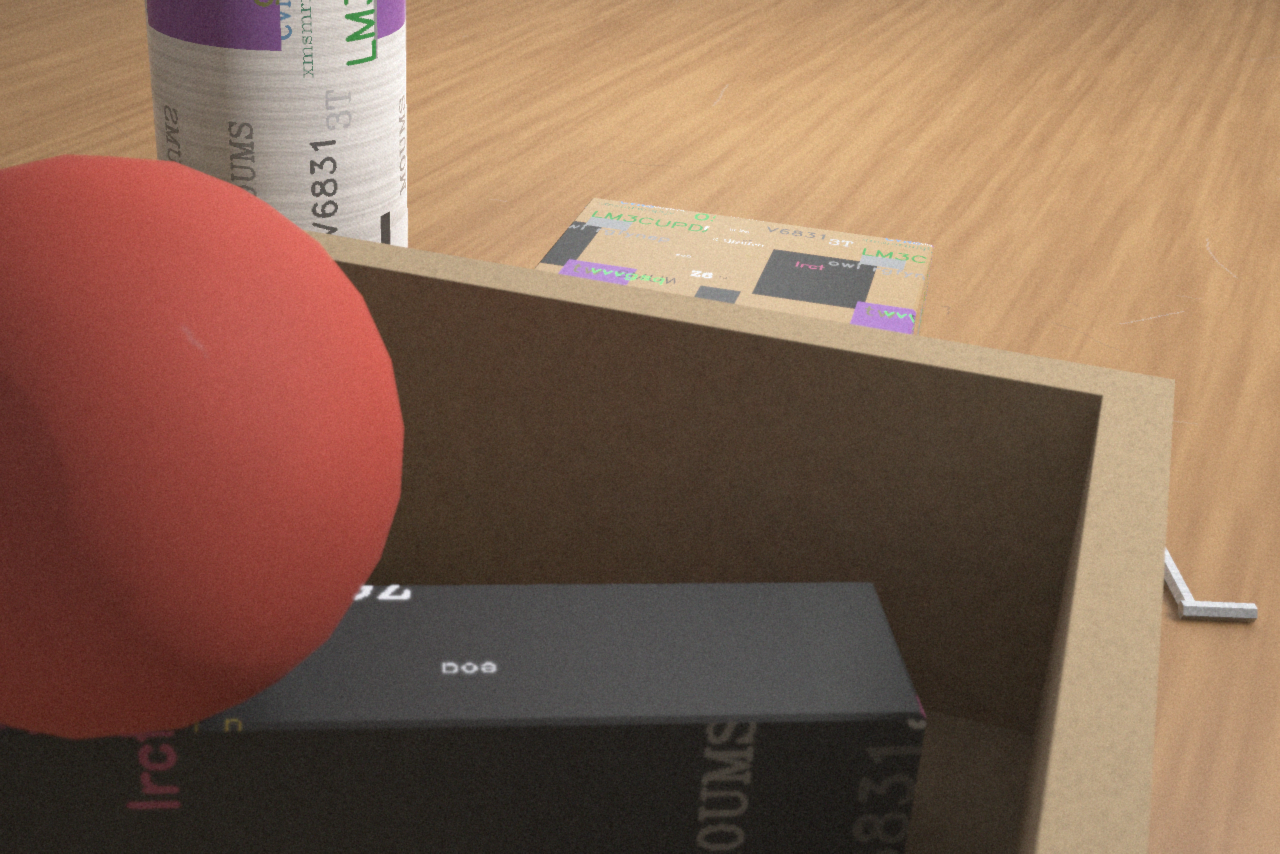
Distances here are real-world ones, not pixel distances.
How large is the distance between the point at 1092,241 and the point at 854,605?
0.33 metres

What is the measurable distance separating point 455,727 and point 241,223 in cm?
7.8

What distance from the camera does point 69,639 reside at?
0.20m

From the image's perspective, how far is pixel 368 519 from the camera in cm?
21.6

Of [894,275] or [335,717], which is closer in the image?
[335,717]

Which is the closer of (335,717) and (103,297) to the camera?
(103,297)

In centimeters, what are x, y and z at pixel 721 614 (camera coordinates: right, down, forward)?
(1.3, 3.0, 26.7)

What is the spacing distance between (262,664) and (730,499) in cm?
12.4

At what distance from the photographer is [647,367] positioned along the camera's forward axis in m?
0.31

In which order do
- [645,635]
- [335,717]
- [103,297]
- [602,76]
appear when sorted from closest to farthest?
[103,297] < [335,717] < [645,635] < [602,76]

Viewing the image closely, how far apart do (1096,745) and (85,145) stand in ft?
1.60

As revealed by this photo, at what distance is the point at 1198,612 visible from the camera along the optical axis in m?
0.36

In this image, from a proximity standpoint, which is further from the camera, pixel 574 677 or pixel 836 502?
pixel 836 502

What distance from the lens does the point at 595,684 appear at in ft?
0.82

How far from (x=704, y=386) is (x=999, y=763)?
89 mm

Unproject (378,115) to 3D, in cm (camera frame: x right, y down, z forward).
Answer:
(-7.1, -8.5, 45.8)

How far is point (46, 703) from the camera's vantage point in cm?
20.4

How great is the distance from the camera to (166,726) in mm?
217

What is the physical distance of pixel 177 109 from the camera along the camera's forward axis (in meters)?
0.45

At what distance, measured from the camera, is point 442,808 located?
24.6 cm

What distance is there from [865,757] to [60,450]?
0.410 feet

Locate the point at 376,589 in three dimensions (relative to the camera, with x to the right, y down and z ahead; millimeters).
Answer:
(-42, 26, 268)

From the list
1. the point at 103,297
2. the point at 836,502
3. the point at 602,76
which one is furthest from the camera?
the point at 602,76
